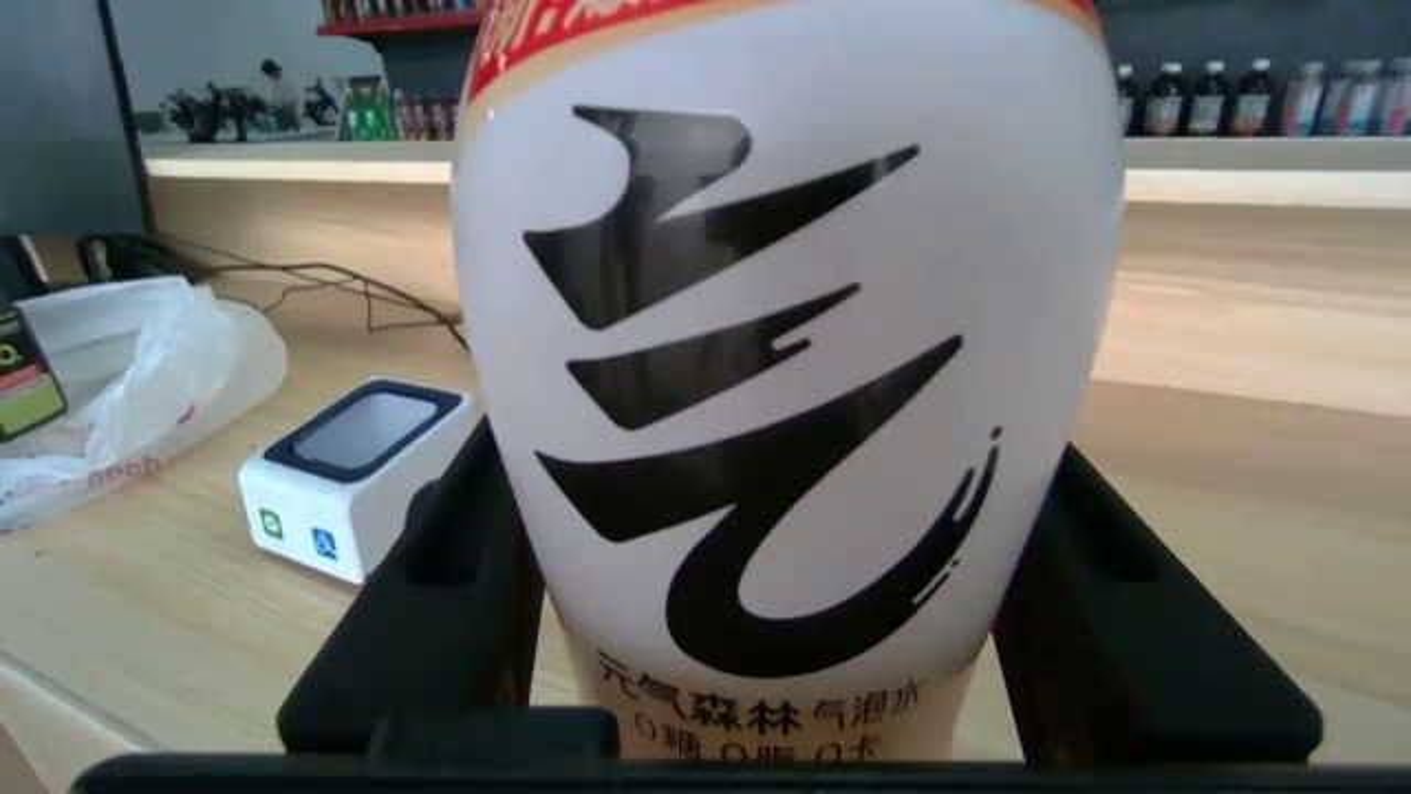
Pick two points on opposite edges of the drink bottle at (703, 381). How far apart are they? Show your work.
True size ≈ 6.5 cm
Edges: (479, 381), (1088, 381)
Apparent size = 1088 - 479 = 609 px
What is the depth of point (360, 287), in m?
0.815
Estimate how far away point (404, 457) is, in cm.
36.6
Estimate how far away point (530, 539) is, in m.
0.091
